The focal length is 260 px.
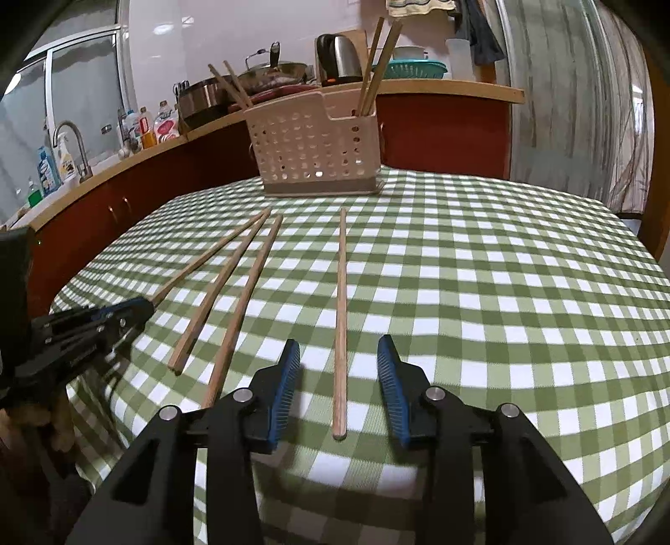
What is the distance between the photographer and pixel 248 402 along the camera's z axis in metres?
0.074

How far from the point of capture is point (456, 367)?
11.7 centimetres

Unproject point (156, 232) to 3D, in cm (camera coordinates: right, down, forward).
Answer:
(-33.3, -9.4, 38.3)

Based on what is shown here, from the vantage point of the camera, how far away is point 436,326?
0.462 feet

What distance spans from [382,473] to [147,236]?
503mm

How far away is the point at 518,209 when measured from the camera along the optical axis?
0.826ft

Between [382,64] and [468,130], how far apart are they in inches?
17.62

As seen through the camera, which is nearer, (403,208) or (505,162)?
(403,208)

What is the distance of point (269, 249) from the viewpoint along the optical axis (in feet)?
0.792

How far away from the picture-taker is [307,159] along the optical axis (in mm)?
316

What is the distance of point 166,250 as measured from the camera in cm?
29.8

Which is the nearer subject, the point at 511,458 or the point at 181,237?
the point at 511,458

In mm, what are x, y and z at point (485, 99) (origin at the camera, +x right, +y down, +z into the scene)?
(365, -448, 429)

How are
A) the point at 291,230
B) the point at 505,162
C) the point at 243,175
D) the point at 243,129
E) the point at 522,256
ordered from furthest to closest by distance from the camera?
1. the point at 243,175
2. the point at 243,129
3. the point at 505,162
4. the point at 291,230
5. the point at 522,256

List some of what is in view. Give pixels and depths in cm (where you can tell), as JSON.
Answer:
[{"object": "kettle", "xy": [339, 59]}, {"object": "holder", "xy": [314, 151], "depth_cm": 30.5}, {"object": "curtain", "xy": [578, 105]}, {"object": "tap", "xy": [81, 151]}]

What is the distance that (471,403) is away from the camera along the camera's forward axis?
101 millimetres

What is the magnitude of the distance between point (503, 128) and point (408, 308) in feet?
2.062

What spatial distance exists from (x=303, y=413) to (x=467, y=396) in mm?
80
